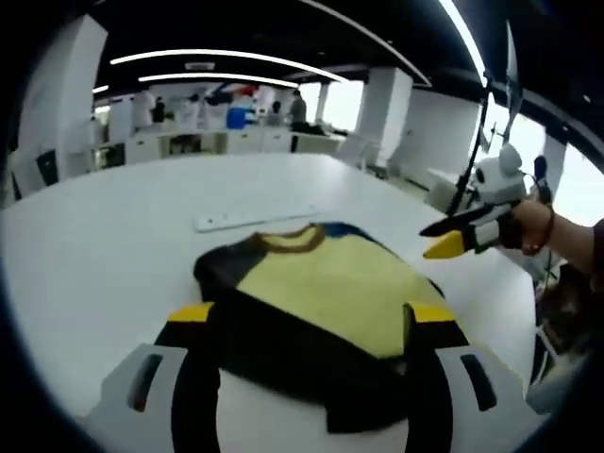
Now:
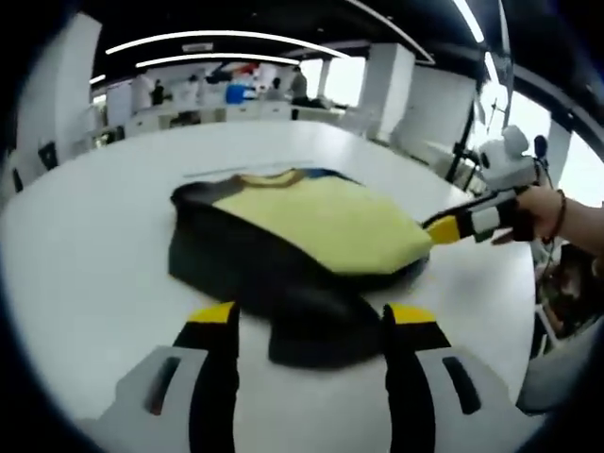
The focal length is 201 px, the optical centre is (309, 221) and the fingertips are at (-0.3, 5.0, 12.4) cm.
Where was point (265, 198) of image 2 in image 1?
[295, 269]
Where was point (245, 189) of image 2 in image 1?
[269, 254]
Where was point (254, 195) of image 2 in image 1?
[279, 265]
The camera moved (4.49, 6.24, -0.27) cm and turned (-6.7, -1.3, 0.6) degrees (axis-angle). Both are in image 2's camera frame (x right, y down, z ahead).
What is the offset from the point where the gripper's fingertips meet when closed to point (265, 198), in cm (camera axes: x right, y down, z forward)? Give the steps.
Match in image 1: (295, 269)
Lens distortion: small
Without the rotation = (295, 269) rotated by (6.7, 1.3, -0.6) degrees = (300, 245)
Parallax in y = 245 - 198 = 47 px
Pixels from centre = 245 - 221 = 24 px
Depth = (focal length * move down - pixels from centre * move ahead) / parallax = (201 * 6.24 - 24 * (-0.27)) / 47 = (1254.24 - (-6.48)) / 47 = 1260.72 / 47 = 26.8 cm
Right of the camera = (x - centre x) * depth / focal length = (265 - 309) * 26.8 / 201 = -5.9 cm
Down from the camera = (y - centre y) * depth / focal length = (198 - 221) * 26.8 / 201 = -3.1 cm
Offset = (right, down, depth) - fingertips = (-5.9, -3.1, 26.8) - (-0.3, 5.0, 12.4) = (-5.6, -8.1, 14.4) cm
If I closed now, would that point be between the fingertips? no
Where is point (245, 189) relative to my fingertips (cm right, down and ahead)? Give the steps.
Match in image 1: (269, 254)
Lens distortion: too large to triangulate
Depth by eye ≈ 28.2 cm
Right of the camera ≈ -9.3 cm
Down from the camera ≈ -4.7 cm
Offset = (right, down, depth) - fingertips = (-9.3, -4.7, 28.2) - (-0.3, 5.0, 12.4) = (-9.0, -9.7, 15.8) cm
If I closed now, would that point be between the fingertips? no
